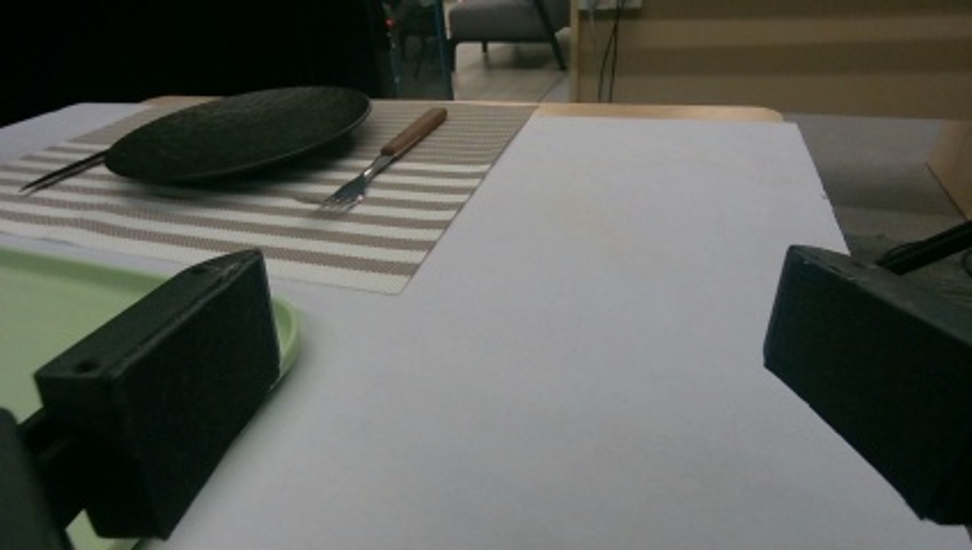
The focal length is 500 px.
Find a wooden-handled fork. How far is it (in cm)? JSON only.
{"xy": [379, 161], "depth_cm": 37.1}
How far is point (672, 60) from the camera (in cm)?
138.6
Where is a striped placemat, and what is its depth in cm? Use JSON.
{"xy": [345, 246], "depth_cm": 28.5}
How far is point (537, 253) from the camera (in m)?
0.262
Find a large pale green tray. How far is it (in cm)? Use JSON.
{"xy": [35, 303], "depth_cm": 25.8}
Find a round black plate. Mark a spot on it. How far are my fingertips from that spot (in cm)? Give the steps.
Where the fingertips would meet: at (524, 304), depth ≈ 11.2 cm
Round black plate: at (237, 131), depth ≈ 44.4 cm
Ahead = object depth - fingertip depth = 44.4 - 11.2 = 33.2 cm
Right of the fingertips ≈ -23.1 cm
Down from the fingertips ≈ -13.5 cm
Total distance = √(ahead² + right² + down²) = √(33.2² + (-23.1)² + (-13.5)²) = 42.6 cm
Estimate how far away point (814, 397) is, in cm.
8.1
